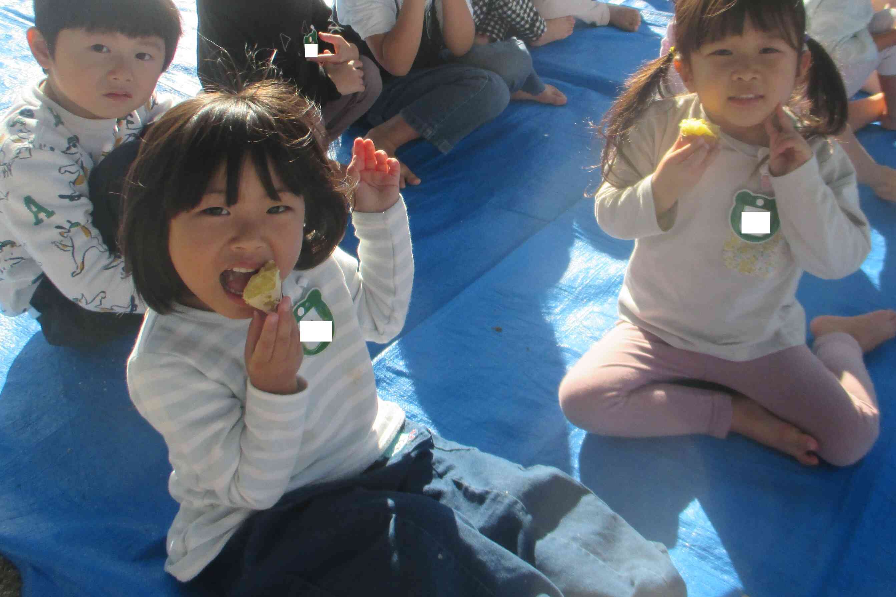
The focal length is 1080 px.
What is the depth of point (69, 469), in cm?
136.9
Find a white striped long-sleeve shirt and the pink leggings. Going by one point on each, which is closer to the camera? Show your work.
White striped long-sleeve shirt: at (261, 425), depth: about 101.6 cm
Pink leggings: at (686, 409), depth: about 137.1 cm
Compare the depths: 101.6 < 137.1
Answer: white striped long-sleeve shirt
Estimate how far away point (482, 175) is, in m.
1.990
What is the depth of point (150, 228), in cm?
102.6
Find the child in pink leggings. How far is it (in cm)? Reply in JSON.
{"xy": [734, 238], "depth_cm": 132.6}
